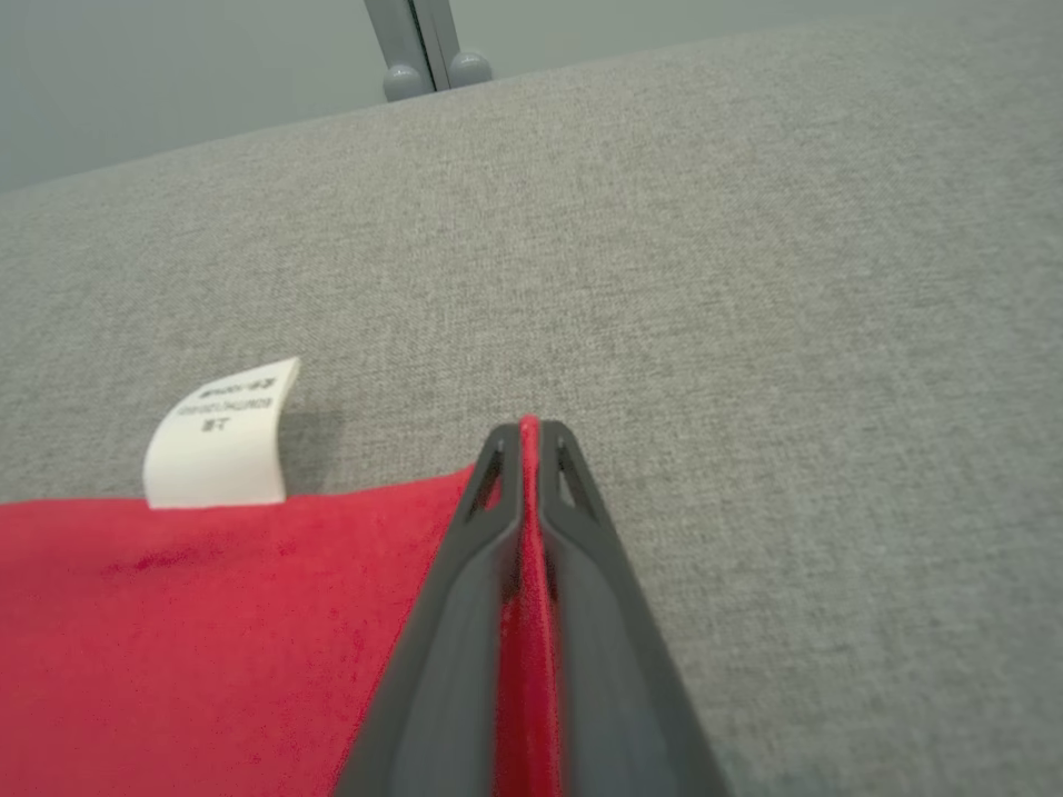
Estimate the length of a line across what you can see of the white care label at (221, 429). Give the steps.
True span ≈ 2.7 cm
Opposite edges: (220, 379), (223, 504)
Apparent span = √((223 − 220)² + (504 − 379)²) = 125 px
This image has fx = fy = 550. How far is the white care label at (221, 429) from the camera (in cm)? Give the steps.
Depth = focal length × true span ÷ apparent span = 550 × 2.7 ÷ 125 = 11.9 cm
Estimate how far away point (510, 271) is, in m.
0.15
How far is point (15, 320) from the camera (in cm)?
17.3
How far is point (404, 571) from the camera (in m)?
0.10
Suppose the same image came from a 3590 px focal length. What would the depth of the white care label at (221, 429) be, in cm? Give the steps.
Depth = focal length × true span ÷ apparent span = 3590 × 2.7 ÷ 125 = 77.5 cm
